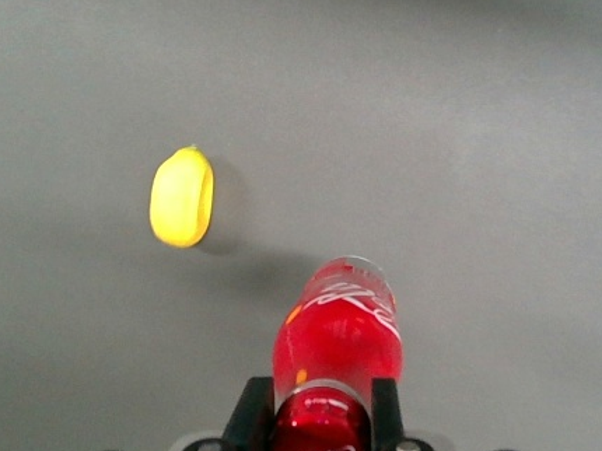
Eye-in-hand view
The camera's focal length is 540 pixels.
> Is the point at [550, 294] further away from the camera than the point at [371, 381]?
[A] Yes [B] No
A
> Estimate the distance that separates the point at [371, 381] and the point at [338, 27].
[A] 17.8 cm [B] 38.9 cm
B
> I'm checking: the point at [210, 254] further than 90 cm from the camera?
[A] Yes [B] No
B
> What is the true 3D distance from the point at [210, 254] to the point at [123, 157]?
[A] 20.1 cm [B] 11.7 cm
B
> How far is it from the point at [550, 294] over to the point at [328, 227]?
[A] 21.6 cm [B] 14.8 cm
A
